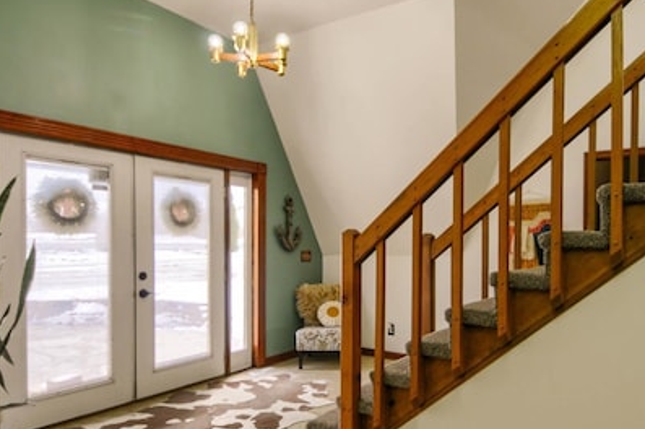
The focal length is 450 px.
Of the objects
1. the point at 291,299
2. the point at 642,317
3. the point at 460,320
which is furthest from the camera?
the point at 291,299

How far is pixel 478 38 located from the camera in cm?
338

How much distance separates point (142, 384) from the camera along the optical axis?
3697mm

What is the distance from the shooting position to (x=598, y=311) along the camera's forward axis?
1.59m

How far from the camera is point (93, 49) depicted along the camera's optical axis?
11.6 feet

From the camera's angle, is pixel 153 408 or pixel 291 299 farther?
pixel 291 299

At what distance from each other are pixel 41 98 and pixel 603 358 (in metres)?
3.62

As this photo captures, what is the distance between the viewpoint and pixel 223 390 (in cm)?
386

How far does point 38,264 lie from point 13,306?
0.30 m

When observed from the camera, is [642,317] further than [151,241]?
No

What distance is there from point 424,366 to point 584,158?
2434 mm

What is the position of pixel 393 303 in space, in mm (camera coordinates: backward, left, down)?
(-4764, -813, 979)

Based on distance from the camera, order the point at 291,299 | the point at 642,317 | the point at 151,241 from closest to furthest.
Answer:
the point at 642,317 → the point at 151,241 → the point at 291,299

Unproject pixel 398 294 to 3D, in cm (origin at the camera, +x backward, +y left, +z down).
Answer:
(-474, -86, 89)

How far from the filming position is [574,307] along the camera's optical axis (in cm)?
165

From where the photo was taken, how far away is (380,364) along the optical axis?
2.21m

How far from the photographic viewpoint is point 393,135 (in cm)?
415

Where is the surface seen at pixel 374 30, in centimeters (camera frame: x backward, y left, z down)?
(-370, -46, -148)

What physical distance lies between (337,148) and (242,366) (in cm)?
236

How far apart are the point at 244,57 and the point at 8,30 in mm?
1470

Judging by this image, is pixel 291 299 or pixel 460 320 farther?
pixel 291 299

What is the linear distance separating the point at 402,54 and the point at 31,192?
2819 millimetres

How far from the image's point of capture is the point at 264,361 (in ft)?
15.1
